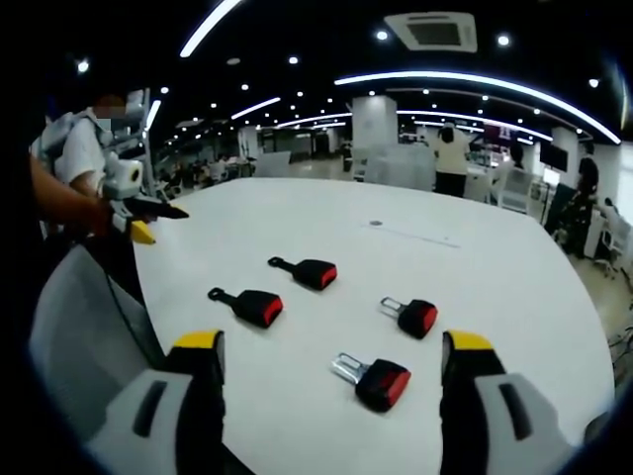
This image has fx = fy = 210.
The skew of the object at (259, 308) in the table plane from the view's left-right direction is 24 deg.
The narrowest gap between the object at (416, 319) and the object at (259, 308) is 0.15 m.
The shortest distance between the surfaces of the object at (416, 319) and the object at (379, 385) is 0.07 m.
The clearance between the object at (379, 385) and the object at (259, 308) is 0.10 m.
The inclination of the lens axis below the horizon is 25 deg.
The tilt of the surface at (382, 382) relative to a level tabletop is 7 deg.
